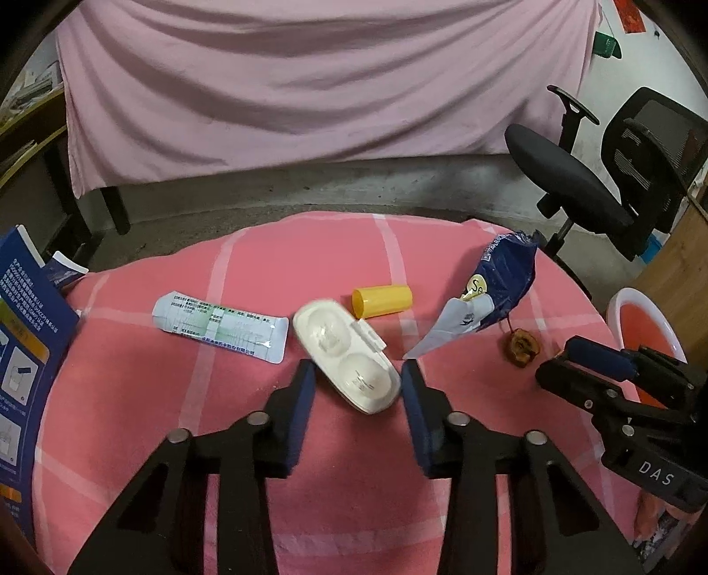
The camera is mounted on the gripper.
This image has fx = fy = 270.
Which object has the greater depth, the surface at (545, 220) or the surface at (217, 407)? Answer in a sentence.
Answer:
In this photo, of the surface at (545, 220) and the surface at (217, 407), the more distant one is the surface at (545, 220).
what is distance of the surface at (500, 133) to the camera
Answer in a sentence.
Answer:
The estimated depth of the surface at (500, 133) from the camera is 744 millimeters.
distance camera the surface at (366, 191)
Answer in a sentence.
Answer:
The z-distance from the camera to the surface at (366, 191) is 988 millimeters.
What's the z-distance of the surface at (424, 85) from the camera? Answer in a sentence.
Answer:
Seen from the camera, the surface at (424, 85) lies at a depth of 614 millimeters.
